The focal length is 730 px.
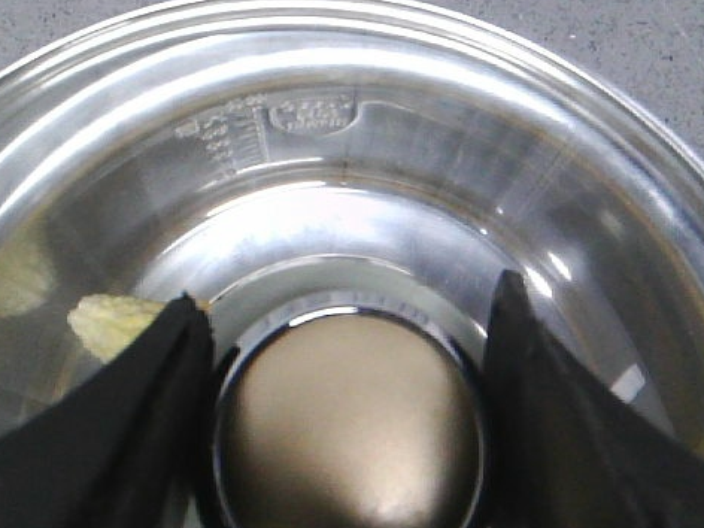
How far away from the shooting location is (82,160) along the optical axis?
19.5 cm

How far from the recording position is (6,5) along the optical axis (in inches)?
13.30

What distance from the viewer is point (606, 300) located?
23.0 centimetres

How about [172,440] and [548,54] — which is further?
[548,54]

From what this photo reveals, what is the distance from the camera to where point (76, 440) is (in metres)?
0.078

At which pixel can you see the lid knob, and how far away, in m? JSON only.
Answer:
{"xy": [351, 443], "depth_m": 0.102}

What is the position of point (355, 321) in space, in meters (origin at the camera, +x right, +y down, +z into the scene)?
(0.001, 0.008, 0.110)

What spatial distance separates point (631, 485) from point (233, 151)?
17.9 centimetres

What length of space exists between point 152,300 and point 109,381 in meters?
0.157

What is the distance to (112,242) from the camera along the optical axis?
22.8 cm

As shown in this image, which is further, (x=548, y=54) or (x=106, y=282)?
(x=106, y=282)

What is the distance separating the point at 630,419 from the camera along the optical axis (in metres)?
0.087

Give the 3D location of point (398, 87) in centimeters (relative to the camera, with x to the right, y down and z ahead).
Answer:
(1.3, -5.1, 20.6)

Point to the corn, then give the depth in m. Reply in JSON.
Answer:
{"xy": [117, 322], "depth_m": 0.233}

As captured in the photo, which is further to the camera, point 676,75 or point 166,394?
point 676,75

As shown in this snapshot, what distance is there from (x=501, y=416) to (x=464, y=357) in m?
0.010

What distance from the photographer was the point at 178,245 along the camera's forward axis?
252 millimetres

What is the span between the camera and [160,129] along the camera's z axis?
204 millimetres
